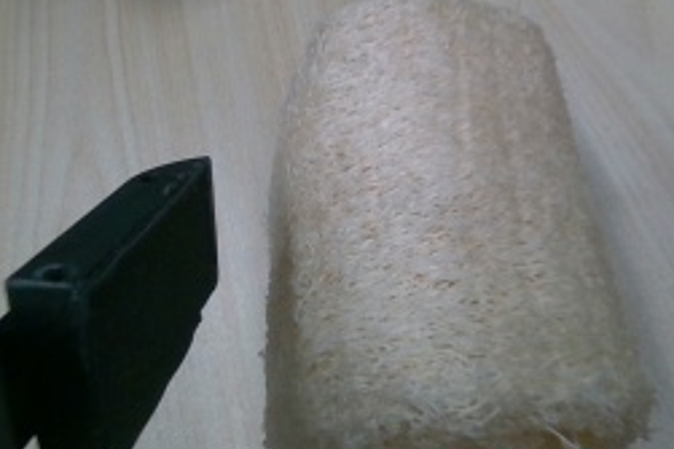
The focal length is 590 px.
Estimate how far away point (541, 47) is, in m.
0.12
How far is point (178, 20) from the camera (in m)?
0.20
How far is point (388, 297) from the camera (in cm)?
8.3
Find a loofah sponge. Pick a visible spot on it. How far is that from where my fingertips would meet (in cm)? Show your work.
Where the fingertips would meet: at (442, 176), depth: about 11.2 cm
Loofah sponge: at (449, 350), depth: about 7.8 cm
Forward = object depth - fingertip depth = 7.8 - 11.2 = -3.4 cm
Right of the fingertips: about -0.2 cm
Down from the fingertips: about 2.1 cm
Straight-line distance = sqrt(forward^2 + right^2 + down^2) = sqrt((-3.4)^2 + (-0.2)^2 + 2.1^2) = 4.0 cm
